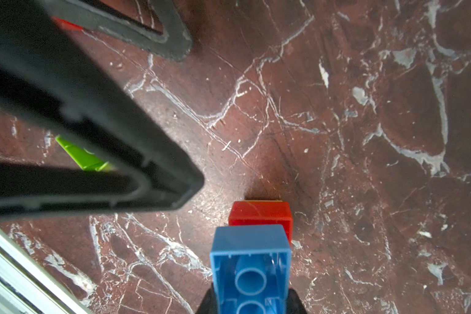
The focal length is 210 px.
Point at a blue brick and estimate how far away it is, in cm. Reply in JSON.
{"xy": [252, 253], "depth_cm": 8.5}
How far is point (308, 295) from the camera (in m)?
0.193
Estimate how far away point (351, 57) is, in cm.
13.2
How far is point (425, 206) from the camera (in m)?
0.160
